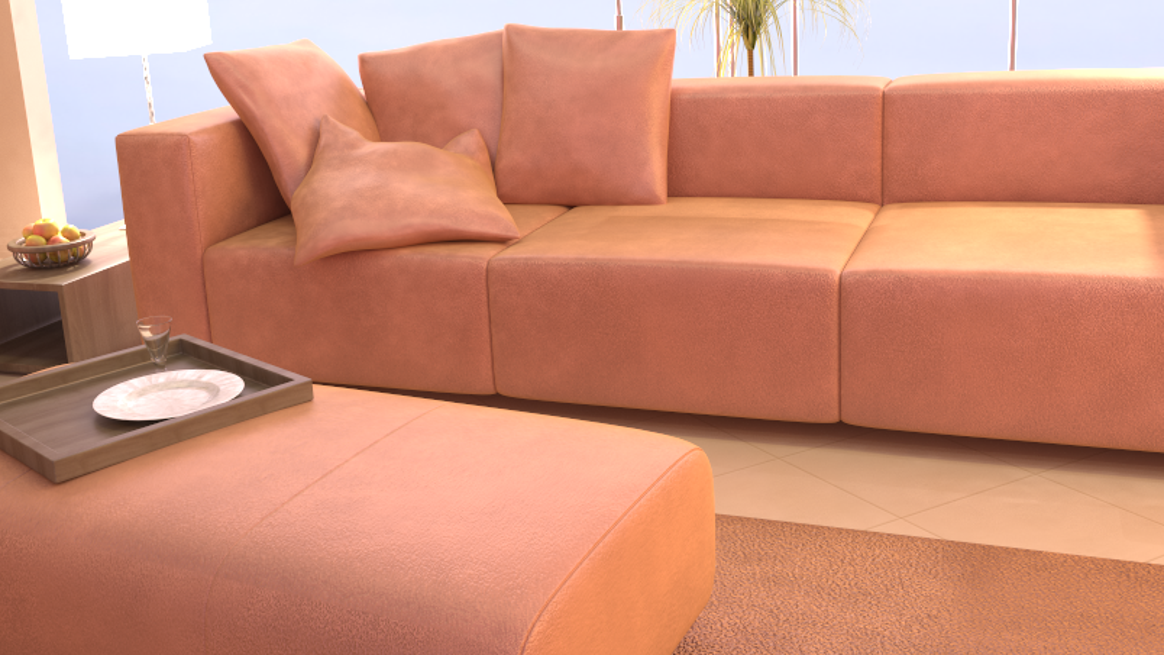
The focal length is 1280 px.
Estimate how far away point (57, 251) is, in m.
3.526
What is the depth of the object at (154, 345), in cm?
225.2
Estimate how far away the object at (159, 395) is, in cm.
208.0
